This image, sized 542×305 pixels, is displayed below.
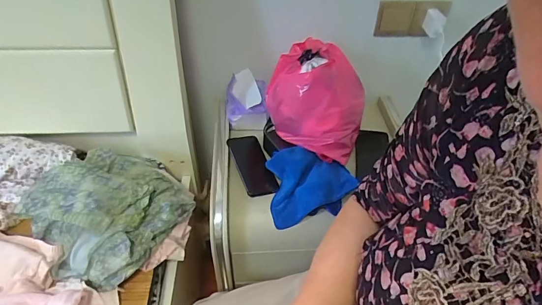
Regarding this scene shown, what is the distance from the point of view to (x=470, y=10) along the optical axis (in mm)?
832

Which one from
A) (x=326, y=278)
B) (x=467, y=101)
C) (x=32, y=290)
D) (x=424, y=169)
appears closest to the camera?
(x=467, y=101)

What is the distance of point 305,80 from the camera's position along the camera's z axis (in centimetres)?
71.4

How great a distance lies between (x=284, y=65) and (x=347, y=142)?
0.218 metres

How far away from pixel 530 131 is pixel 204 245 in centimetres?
94.0

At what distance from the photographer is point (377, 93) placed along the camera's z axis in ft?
3.310

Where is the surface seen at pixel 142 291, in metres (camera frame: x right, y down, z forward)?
(-0.233, 0.251, 0.668)

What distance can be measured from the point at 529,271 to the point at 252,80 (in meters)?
0.785

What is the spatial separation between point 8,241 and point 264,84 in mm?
653

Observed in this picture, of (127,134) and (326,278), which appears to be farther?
(127,134)

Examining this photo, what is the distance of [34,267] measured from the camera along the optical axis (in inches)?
26.04

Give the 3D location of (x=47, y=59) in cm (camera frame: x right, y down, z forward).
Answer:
(-46.1, -19.1, 76.2)

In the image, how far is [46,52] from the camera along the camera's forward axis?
0.739m

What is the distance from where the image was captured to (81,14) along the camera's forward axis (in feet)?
2.462

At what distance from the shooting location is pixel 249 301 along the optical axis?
572mm

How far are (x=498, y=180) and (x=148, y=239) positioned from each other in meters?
0.598

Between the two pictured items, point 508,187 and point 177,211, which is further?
point 177,211

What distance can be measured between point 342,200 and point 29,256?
60.0 centimetres

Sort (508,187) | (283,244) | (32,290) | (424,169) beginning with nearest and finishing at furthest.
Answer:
(508,187), (424,169), (32,290), (283,244)

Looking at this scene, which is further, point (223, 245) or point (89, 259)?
point (223, 245)

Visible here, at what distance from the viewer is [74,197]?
676mm

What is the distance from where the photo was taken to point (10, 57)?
0.760m

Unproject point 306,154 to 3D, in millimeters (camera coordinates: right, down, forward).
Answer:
(77, 5, 798)
